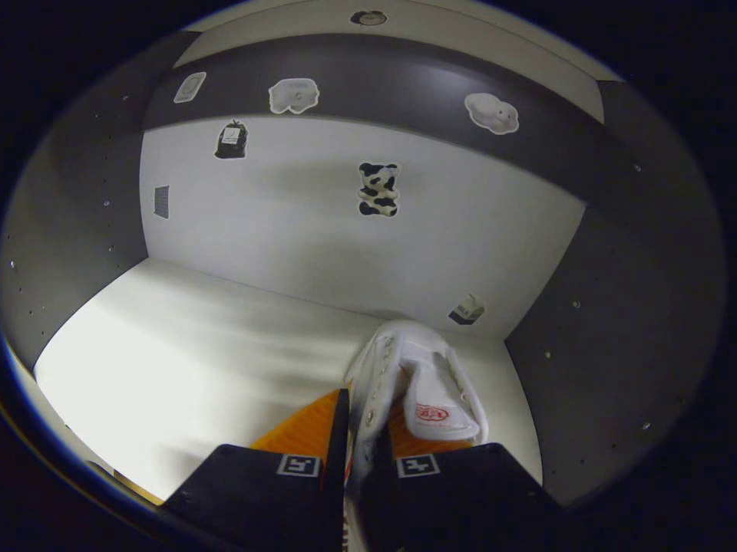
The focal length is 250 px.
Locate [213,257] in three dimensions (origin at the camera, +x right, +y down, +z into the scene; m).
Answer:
(-0.175, -0.025, 0.238)

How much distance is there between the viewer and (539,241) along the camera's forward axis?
0.641 feet

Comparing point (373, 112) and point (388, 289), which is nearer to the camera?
point (373, 112)

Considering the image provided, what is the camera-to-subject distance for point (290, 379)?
0.558 feet

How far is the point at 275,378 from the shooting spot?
0.167 metres

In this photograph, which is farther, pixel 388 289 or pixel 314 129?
pixel 388 289

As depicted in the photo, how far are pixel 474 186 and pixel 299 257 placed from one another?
176mm

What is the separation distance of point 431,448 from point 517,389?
0.188m

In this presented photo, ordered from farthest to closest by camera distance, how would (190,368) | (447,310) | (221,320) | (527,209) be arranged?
1. (447,310)
2. (221,320)
3. (527,209)
4. (190,368)

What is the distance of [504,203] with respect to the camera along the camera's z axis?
183 millimetres

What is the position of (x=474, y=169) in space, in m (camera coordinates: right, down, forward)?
(0.087, -0.099, 0.171)

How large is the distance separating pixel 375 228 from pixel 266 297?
0.470ft

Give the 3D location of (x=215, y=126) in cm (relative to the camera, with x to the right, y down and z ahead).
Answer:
(-14.3, -16.4, 15.8)

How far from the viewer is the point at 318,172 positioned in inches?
7.29

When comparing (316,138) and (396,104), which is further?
(316,138)

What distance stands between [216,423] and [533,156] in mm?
340

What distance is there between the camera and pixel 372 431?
0.305 ft

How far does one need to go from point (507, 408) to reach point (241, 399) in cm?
23.1

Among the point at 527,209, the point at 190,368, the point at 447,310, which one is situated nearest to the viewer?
the point at 190,368

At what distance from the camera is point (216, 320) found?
20.2cm

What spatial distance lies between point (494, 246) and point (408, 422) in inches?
7.19

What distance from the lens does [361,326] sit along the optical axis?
0.248 meters

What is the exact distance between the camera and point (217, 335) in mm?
187
